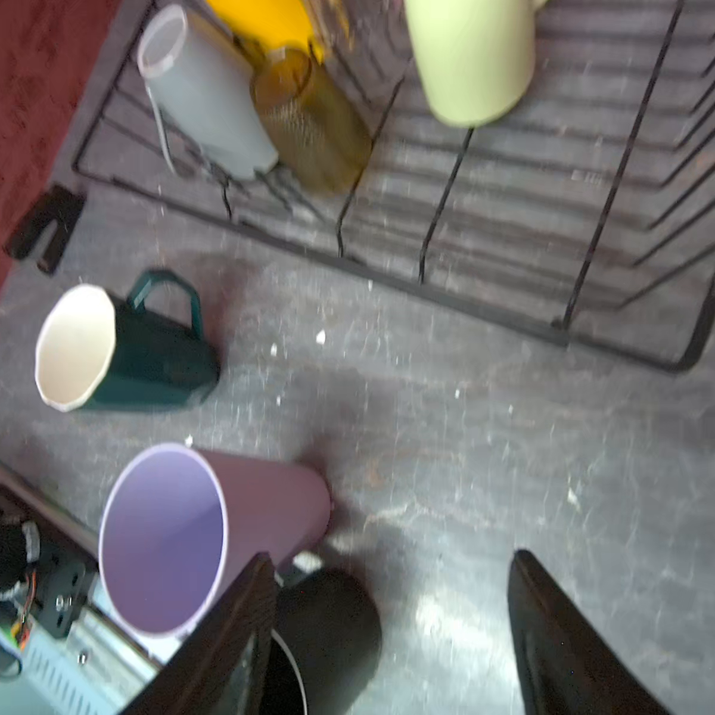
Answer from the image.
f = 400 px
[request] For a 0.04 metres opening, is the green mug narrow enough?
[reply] nope
